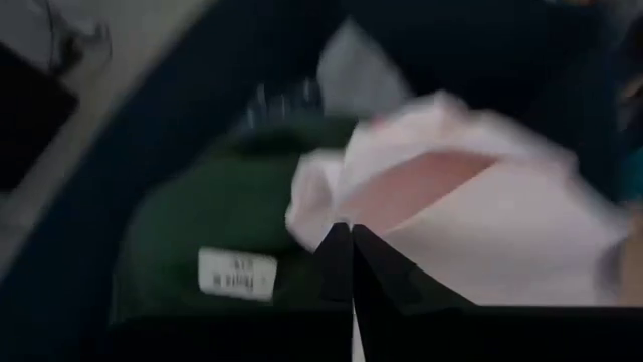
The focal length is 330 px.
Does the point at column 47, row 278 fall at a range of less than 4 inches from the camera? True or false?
False
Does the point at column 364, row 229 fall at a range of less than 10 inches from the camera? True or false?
True
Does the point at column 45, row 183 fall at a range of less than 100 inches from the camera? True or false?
True
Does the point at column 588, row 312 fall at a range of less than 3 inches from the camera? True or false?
True
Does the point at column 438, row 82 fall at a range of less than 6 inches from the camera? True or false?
False
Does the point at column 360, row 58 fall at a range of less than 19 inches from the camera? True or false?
True
